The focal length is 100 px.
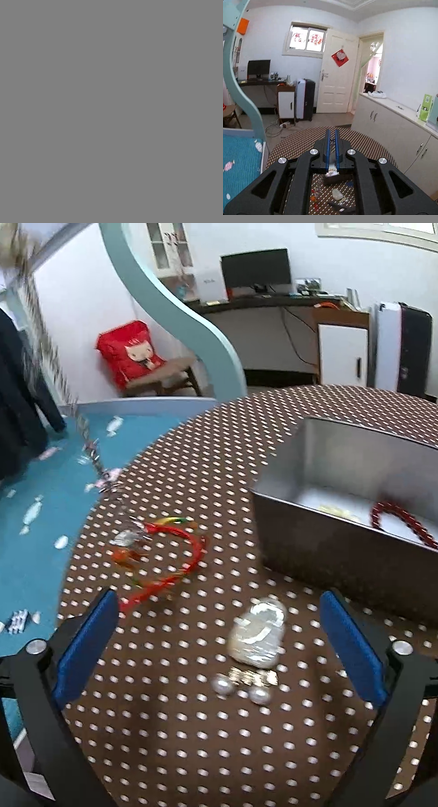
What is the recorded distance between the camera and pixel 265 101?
1.928 meters

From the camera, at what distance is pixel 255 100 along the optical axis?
1.816 metres

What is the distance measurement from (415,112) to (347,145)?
4.856ft

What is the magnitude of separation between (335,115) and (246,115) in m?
2.174

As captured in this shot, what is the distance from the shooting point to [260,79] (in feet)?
4.883

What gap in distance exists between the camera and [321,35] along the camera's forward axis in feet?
6.394

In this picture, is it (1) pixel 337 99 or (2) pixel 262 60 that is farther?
(1) pixel 337 99

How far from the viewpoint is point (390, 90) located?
145.7cm

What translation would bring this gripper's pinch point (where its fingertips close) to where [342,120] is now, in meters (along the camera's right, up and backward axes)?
(0.269, -0.268, -2.153)

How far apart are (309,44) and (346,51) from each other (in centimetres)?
88.0

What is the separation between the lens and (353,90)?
2.551 m

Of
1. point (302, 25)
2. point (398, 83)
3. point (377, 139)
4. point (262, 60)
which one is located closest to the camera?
point (377, 139)

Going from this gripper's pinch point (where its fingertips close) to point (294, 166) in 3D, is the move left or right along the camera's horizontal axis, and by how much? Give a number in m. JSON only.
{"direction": "left", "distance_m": 0.030}

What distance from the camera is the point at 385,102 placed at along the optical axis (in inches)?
46.07

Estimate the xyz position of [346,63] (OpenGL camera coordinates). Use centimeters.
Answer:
(35.7, 101.8, -219.8)

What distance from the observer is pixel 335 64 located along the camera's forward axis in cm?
212.4

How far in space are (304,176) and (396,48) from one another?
6.235 ft

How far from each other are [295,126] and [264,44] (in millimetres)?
1800

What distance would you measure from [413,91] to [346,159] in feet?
5.082

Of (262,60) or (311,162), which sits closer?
(311,162)

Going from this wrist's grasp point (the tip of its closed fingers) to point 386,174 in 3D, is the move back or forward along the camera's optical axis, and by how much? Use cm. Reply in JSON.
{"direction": "back", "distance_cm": 8.3}

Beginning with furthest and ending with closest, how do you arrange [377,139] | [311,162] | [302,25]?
[302,25] → [377,139] → [311,162]

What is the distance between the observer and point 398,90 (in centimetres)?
131.5

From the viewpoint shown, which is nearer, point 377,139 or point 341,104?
point 377,139

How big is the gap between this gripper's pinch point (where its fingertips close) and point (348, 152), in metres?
0.057

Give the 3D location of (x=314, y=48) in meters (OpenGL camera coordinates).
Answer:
(-0.366, 1.341, -2.028)

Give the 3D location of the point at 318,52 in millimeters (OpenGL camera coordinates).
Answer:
(-272, 1217, -2026)
